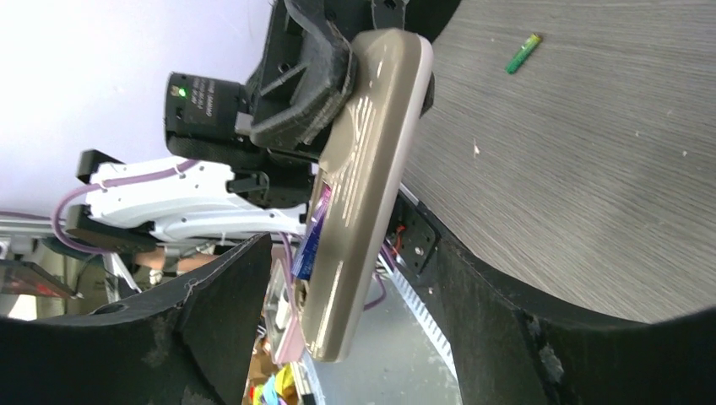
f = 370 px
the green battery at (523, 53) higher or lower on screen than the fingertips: higher
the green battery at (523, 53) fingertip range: 322 mm
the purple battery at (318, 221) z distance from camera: 149 mm
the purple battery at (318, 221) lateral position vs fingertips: left by 14 mm
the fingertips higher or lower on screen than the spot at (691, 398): higher
